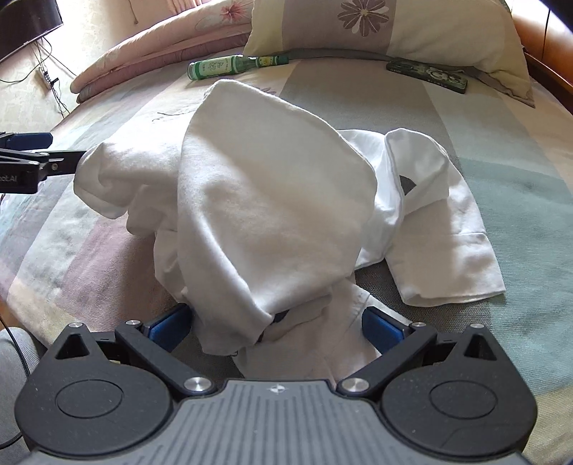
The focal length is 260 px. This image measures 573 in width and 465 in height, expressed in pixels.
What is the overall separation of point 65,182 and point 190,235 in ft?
1.559

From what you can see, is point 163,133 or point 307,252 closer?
point 307,252

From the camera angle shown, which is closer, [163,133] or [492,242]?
[163,133]

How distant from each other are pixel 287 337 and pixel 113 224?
243 mm

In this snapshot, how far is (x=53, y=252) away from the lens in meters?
0.268

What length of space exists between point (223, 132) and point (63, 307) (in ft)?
0.834

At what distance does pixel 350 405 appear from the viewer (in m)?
0.049

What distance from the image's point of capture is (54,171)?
138mm

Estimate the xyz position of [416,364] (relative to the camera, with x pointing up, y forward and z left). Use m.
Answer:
(-0.037, 0.069, -0.043)

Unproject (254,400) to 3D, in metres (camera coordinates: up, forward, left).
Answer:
(-0.034, 0.052, 0.005)

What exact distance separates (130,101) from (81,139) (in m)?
0.172

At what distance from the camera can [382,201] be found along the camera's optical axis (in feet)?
0.534

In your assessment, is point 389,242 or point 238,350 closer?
point 238,350

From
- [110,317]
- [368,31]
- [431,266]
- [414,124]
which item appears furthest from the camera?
[368,31]

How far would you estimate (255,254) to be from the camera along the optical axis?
11.2cm

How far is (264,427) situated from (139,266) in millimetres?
213

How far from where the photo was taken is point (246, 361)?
0.456 ft

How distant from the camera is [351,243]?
0.124 m

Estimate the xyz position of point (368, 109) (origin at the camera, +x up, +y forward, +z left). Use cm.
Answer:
(17.9, 30.4, -12.0)

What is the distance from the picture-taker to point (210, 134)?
0.388 feet

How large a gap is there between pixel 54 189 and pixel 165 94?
335 millimetres

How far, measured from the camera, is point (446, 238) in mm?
171

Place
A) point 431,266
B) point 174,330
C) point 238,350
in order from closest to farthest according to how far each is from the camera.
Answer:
point 174,330
point 238,350
point 431,266
